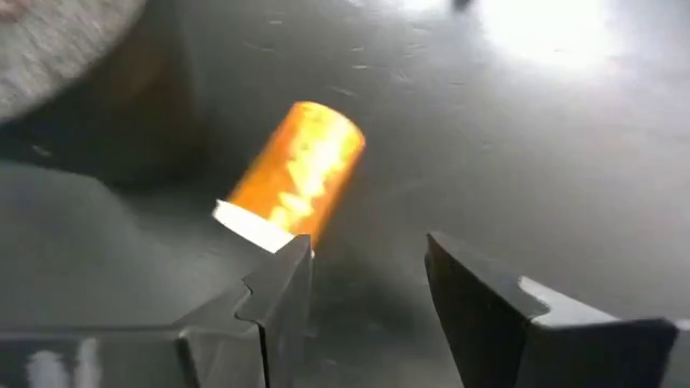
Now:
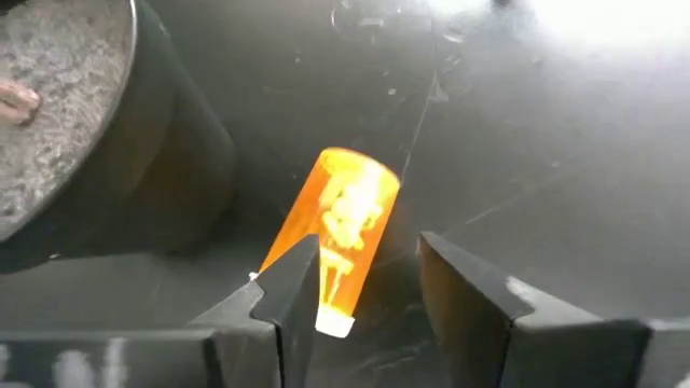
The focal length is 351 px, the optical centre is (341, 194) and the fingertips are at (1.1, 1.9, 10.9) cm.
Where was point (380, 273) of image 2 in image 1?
[331, 233]
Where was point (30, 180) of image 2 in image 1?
[16, 75]
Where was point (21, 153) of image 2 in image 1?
[1, 47]
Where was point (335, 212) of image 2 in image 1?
[301, 164]
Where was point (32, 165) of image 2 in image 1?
[19, 61]
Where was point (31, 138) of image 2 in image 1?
[15, 34]
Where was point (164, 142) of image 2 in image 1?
[158, 73]
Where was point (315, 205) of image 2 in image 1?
[282, 155]
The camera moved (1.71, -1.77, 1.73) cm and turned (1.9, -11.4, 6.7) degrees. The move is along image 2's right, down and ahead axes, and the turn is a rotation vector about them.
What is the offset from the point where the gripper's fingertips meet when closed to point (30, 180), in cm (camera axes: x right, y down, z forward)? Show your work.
In image 1: (16, 75)
Lens distortion: small
With the camera's turn undone = (16, 75) rotated by (-1.9, 11.4, -6.7) degrees = (120, 133)
Shift in x = 120 − 30 = 90 px
Pixels from centre = 120 − 341 = -221 px
Depth = (focal length × move right − pixels from centre × move ahead) ÷ shift = (351 × 1.71 − (-221) × 1.73) ÷ 90 = (600.21 − (-382.33)) ÷ 90 = 982.54 ÷ 90 = 10.9 cm
Right of the camera = (x − centre x) × depth ÷ focal length = (30 − 341) × 10.9 ÷ 351 = -9.7 cm
Down from the camera = (y − centre y) × depth ÷ focal length = (180 − 194) × 10.9 ÷ 351 = -0.4 cm
Offset = (right, down, depth) − fingertips = (-9.7, -0.4, 10.9) − (1.1, 1.9, 10.9) = (-10.8, -2.3, 0.0) cm
Between the fingers? no
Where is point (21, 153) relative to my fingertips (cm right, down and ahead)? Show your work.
In image 1: (1, 47)
Lens distortion: small
With the camera's turn undone = (1, 47) rotated by (-1.9, 11.4, -6.7) degrees = (107, 112)
Shift in x = 107 − 21 = 86 px
Pixels from centre = 107 − 341 = -234 px
Depth = (focal length × move right − pixels from centre × move ahead) ÷ shift = (351 × 1.71 − (-234) × 1.73) ÷ 86 = (600.21 − (-404.82)) ÷ 86 = 1005.03 ÷ 86 = 11.7 cm
Right of the camera = (x − centre x) × depth ÷ focal length = (21 − 341) × 11.7 ÷ 351 = -10.7 cm
Down from the camera = (y − centre y) × depth ÷ focal length = (153 − 194) × 11.7 ÷ 351 = -1.4 cm
Offset = (right, down, depth) − fingertips = (-10.7, -1.4, 11.7) − (1.1, 1.9, 10.9) = (-11.8, -3.3, 0.8) cm
Between the fingers? no
